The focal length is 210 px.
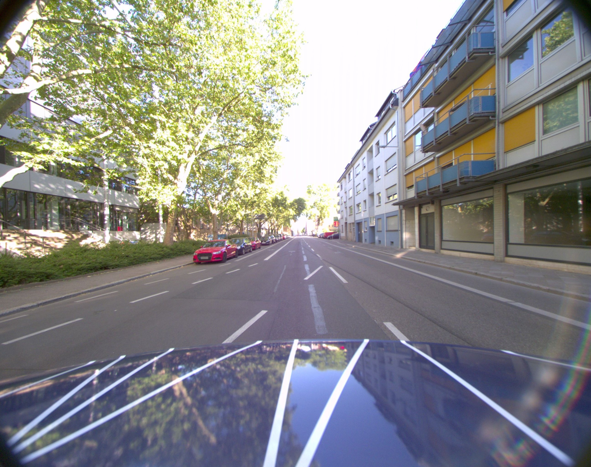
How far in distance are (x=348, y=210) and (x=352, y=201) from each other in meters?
3.25

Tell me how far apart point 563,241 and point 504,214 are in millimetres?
8543

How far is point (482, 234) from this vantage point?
41.9ft

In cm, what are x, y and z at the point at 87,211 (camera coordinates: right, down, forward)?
(-2699, -311, 2681)

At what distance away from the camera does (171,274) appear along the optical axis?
9.95 metres

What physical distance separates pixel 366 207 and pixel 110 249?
2600 centimetres

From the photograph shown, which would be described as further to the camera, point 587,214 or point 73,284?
point 587,214

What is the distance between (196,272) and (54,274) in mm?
4792

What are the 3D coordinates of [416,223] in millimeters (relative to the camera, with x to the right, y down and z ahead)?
(8832, -896, 15247)

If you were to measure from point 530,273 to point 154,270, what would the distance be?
1615 centimetres

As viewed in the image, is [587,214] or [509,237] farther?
[587,214]

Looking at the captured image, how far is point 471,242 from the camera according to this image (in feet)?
41.8

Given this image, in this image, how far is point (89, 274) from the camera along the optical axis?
8612 millimetres

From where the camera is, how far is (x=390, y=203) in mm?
19523

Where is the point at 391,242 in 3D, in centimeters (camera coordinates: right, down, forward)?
(903, 64, 1979)

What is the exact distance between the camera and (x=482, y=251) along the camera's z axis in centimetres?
997

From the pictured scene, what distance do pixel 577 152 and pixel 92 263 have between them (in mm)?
17281

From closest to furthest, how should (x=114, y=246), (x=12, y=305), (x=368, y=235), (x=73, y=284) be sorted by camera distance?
(x=12, y=305)
(x=73, y=284)
(x=114, y=246)
(x=368, y=235)

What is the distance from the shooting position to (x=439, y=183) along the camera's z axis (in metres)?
10.8

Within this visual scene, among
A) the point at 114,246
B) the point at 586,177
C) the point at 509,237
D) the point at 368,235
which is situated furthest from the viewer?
the point at 368,235

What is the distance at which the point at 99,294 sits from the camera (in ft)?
22.6

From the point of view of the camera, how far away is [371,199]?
85.4 ft

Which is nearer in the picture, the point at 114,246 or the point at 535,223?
the point at 114,246
